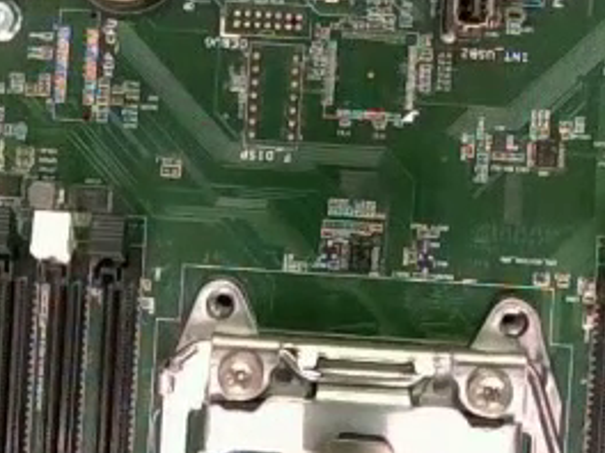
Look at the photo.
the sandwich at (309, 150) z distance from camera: not in frame
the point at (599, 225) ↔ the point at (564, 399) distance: 34 millimeters
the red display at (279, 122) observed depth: not visible
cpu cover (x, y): (354, 403)
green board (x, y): (331, 94)
